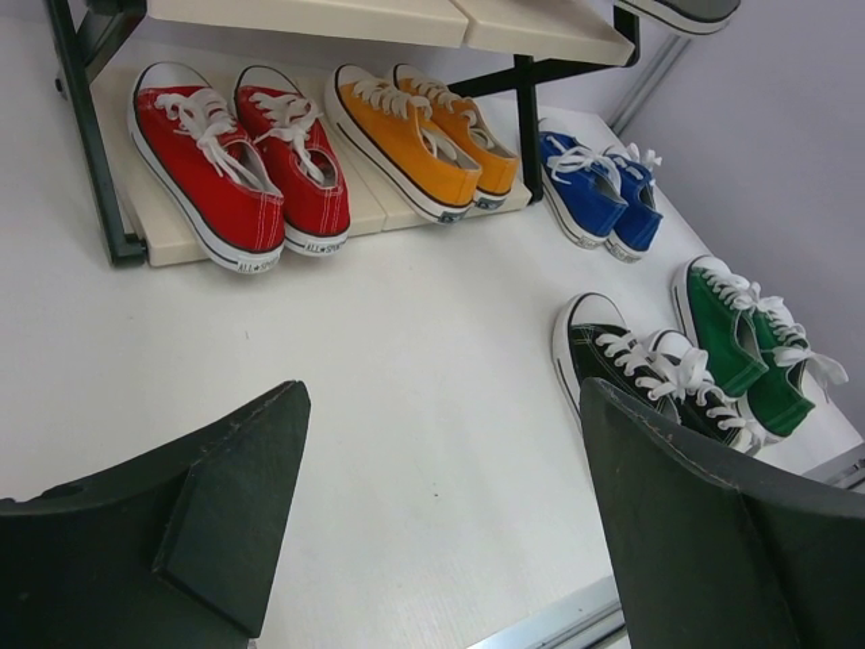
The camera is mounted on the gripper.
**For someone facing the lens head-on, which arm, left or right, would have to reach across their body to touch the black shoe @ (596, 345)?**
right

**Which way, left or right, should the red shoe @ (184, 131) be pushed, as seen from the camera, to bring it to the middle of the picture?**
right

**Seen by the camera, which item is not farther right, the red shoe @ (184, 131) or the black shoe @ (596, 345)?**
the red shoe

